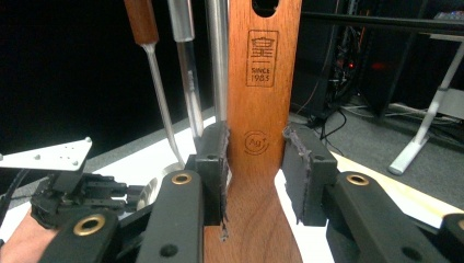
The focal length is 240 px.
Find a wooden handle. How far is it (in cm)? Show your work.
Pixel: (140, 19)
Endpoints: (130, 23), (154, 18)
Size in pixels = sqrt((154 - 130)^2 + (23 - 18)^2) = 25 px
True size: about 1.7 cm
Distance from the camera = focal length * true size / size in pixels = 240 * 1.7 / 25 = 16.3 cm
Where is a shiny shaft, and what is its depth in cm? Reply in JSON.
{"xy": [149, 46], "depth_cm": 17.3}
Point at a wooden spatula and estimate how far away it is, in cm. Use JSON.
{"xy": [259, 242], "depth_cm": 9.9}
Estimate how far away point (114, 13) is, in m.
1.053
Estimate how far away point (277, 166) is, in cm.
9.9
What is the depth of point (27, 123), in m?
1.011
